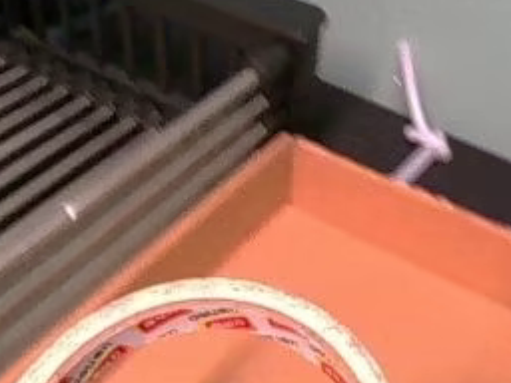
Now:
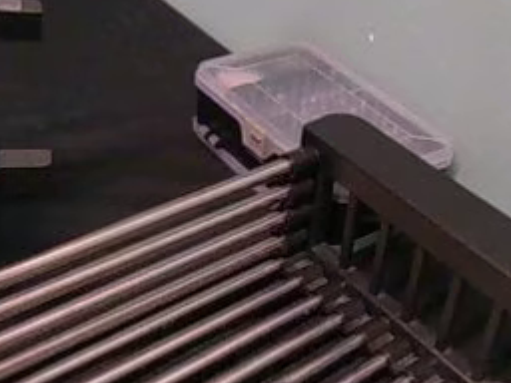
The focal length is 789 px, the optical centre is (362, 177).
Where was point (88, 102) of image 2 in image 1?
out of view
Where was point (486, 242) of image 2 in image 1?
out of view
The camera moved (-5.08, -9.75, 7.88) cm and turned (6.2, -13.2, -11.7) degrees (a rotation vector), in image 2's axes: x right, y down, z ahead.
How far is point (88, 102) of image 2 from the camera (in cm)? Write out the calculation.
Same point in image 1: out of view, so can't triangulate
Estimated depth: about 55.0 cm
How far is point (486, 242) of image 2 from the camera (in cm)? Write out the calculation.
Same point in image 1: out of view, so can't triangulate
Estimated depth: about 32.2 cm
